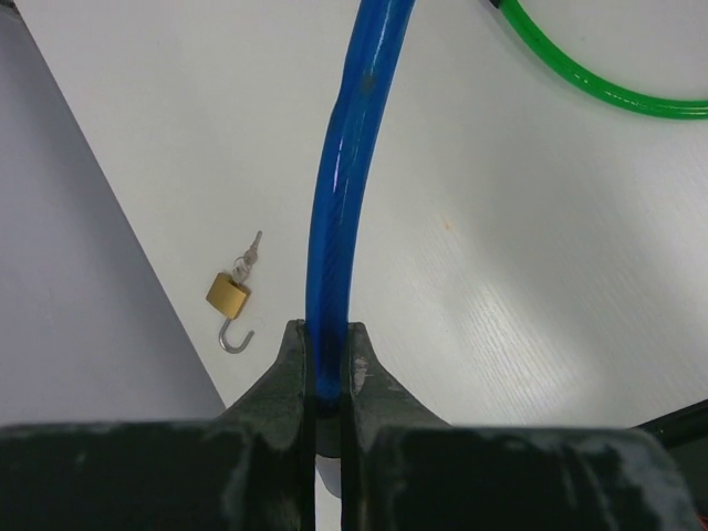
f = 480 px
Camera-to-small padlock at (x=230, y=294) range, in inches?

Around 17.9 inches

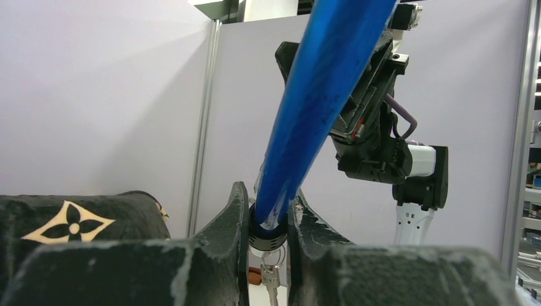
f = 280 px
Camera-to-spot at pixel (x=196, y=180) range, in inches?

Around 43.8 inches

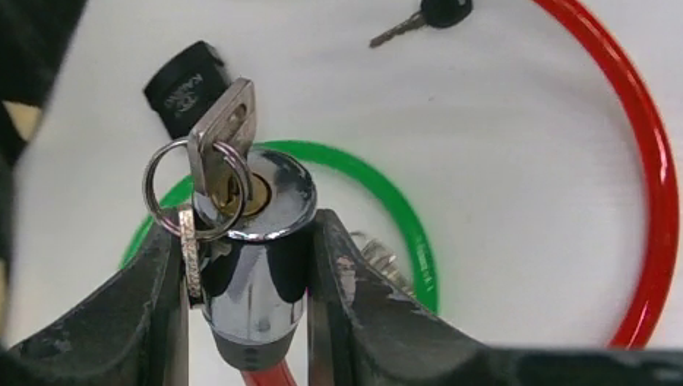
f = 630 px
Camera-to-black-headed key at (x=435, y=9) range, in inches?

Around 14.3 inches

